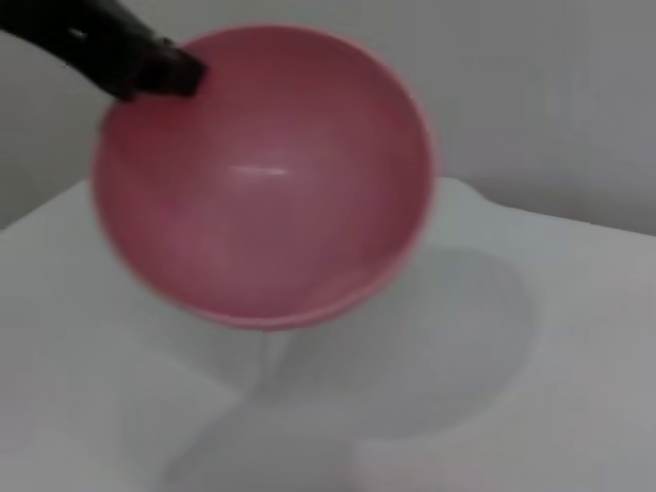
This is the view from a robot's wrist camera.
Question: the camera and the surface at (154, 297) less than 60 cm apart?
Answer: Yes

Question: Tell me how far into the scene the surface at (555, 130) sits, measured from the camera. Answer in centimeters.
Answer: About 43.5 cm

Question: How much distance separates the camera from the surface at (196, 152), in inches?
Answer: About 13.2 in

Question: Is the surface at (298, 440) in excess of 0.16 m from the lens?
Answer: Yes

